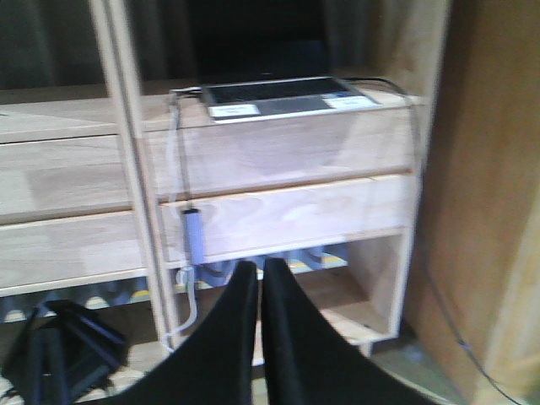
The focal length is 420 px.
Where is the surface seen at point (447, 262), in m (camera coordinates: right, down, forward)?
(0.480, 0.199, 1.076)

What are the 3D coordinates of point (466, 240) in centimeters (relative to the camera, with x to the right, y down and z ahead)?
(48.7, 12.9, 99.3)

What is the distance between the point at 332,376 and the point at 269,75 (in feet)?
2.986

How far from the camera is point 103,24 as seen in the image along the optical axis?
655 mm

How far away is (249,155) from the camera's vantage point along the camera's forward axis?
0.816m

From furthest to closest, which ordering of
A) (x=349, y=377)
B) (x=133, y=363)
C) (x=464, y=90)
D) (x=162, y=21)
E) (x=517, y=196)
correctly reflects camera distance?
(x=133, y=363), (x=162, y=21), (x=464, y=90), (x=517, y=196), (x=349, y=377)

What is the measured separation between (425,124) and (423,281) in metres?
0.523

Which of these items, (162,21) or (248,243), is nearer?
(248,243)

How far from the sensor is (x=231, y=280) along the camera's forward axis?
103 millimetres

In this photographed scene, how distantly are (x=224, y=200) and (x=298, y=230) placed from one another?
189 millimetres

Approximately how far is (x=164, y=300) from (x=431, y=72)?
74.6cm

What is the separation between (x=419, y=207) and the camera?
1.143 m

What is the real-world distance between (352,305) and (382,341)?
0.503ft

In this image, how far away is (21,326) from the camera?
3.901ft

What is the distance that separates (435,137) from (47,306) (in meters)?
1.035

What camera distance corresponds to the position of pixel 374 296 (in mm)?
1233

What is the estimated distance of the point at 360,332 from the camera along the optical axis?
3.804 ft

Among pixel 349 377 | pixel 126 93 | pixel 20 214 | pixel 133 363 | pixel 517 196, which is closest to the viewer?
pixel 349 377

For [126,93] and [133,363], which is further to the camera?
[133,363]

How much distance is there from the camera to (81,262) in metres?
0.840

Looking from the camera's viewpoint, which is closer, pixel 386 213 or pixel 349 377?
pixel 349 377

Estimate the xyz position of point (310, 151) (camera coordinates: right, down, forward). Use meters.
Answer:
(0.101, -0.068, 0.842)

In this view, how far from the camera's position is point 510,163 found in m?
0.835
